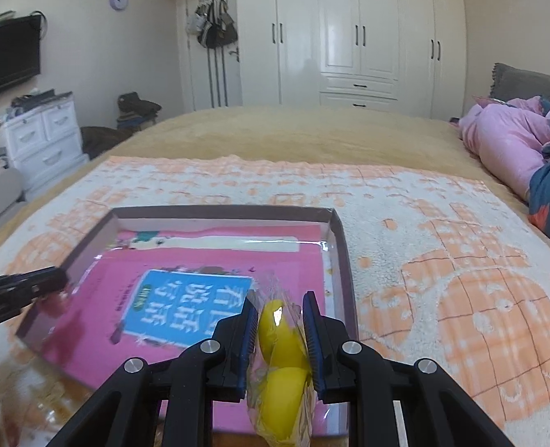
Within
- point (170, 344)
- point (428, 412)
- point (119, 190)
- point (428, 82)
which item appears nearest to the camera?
point (428, 412)

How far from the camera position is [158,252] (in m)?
0.279

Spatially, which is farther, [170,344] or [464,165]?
[464,165]

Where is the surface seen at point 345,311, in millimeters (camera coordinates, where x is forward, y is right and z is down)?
(176, 53, 66)

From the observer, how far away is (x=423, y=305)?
0.196 metres

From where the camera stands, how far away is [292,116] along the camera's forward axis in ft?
3.420

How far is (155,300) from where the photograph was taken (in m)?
0.216

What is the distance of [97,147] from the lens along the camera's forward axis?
51.90 inches

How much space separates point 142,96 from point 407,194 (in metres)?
2.744

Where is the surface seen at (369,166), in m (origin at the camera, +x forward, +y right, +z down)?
(0.495, 0.197, -0.122)

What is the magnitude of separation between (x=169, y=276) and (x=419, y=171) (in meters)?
0.523

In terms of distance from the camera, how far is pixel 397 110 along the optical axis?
84.65 inches

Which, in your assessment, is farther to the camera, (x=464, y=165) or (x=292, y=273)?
(x=464, y=165)

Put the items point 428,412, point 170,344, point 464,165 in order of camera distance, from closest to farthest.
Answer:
point 428,412, point 170,344, point 464,165

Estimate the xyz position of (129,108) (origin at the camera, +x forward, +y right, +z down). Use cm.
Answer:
(187.2, -133.9, -108.3)

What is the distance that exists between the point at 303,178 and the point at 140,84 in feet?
8.518

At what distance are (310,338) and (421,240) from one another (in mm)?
258

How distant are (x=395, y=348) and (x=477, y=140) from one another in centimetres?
78.8

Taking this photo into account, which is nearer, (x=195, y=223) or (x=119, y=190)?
(x=195, y=223)

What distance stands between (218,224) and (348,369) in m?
0.255

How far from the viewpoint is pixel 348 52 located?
76.92 inches

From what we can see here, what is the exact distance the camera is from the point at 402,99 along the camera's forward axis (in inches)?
81.86

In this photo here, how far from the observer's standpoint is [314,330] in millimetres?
83
